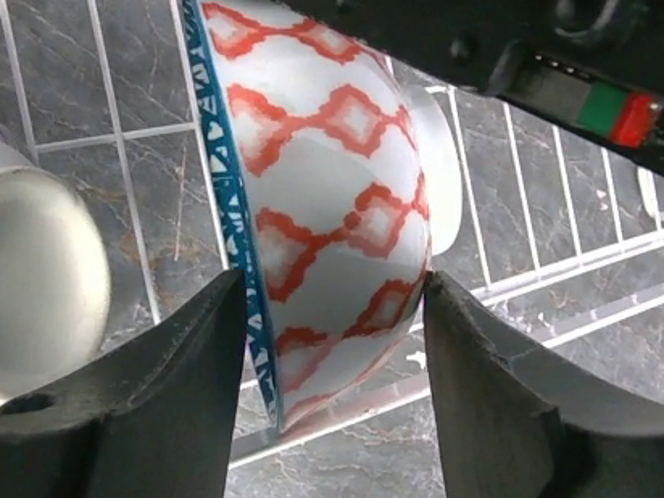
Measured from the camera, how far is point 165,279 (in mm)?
252

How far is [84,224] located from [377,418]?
0.599 feet

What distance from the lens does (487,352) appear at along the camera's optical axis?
9.5 cm

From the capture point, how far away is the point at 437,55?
7.1 cm

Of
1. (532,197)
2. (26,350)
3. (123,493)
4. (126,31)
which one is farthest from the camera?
(532,197)

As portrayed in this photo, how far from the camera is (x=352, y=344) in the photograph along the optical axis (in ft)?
0.46

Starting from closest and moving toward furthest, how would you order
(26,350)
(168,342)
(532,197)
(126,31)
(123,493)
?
(123,493), (168,342), (26,350), (126,31), (532,197)

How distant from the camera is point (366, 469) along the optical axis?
28.7 cm

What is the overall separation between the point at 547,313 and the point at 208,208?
18.4cm

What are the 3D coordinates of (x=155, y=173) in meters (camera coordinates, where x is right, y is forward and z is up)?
(-0.070, 0.250, 0.030)

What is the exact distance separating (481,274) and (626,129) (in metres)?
0.26

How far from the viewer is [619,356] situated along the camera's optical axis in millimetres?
349

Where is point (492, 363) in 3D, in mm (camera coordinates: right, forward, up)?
(23, 91, -16)

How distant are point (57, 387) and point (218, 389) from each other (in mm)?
33

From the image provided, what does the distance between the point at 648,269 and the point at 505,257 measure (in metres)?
0.10

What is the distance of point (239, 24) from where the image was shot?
13.3 cm

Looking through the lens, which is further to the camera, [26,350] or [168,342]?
[26,350]

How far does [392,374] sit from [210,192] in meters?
0.12

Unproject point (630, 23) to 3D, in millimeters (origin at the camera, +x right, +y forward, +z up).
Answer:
(27, 55, 20)

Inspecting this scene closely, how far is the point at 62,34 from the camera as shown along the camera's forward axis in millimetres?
236

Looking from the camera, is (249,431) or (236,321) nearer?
(236,321)

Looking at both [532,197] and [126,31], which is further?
[532,197]

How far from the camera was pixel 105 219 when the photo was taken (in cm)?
24.3
